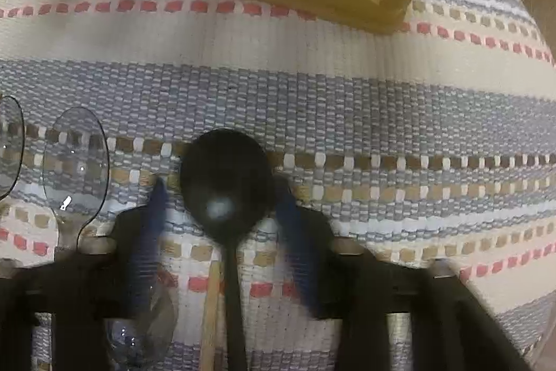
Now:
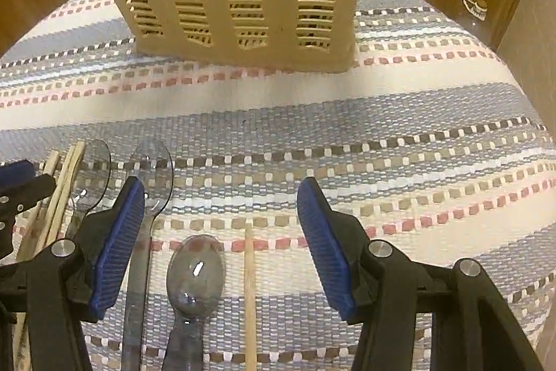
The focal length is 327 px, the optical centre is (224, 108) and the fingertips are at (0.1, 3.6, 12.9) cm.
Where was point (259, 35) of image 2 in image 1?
out of view
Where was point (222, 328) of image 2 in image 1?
out of view
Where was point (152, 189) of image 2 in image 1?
[82, 179]
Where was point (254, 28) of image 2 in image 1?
out of view
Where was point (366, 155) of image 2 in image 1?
[398, 176]
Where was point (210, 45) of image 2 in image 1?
out of view
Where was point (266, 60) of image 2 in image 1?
out of view
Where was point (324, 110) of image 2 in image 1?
[354, 92]
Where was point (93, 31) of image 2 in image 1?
out of view
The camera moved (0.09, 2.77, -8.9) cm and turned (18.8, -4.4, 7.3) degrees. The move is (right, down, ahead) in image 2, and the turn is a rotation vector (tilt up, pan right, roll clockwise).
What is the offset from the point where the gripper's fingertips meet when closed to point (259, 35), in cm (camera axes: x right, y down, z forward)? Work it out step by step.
Same point in image 1: out of view, so can't triangulate
Estimated depth ≈ 22.3 cm
Right of the camera = (x − centre x) × depth ÷ focal length = (259 − 224) × 22.3 ÷ 327 = 2.4 cm
Down from the camera = (y − centre y) × depth ÷ focal length = (35 − 108) × 22.3 ÷ 327 = -5.0 cm
Offset = (right, down, depth) − fingertips = (2.4, -5.0, 22.3) − (0.1, 3.6, 12.9) = (2.3, -8.6, 9.4) cm
Between the fingers? no
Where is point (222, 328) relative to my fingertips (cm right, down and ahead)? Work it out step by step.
Same point in image 1: out of view, so can't triangulate
Estimated depth ≈ 15.5 cm
Right of the camera ≈ -0.1 cm
Down from the camera ≈ 12.5 cm
Offset = (right, down, depth) − fingertips = (-0.1, 12.5, 15.5) − (0.1, 3.6, 12.9) = (-0.2, 8.9, 2.6) cm
Between the fingers? no
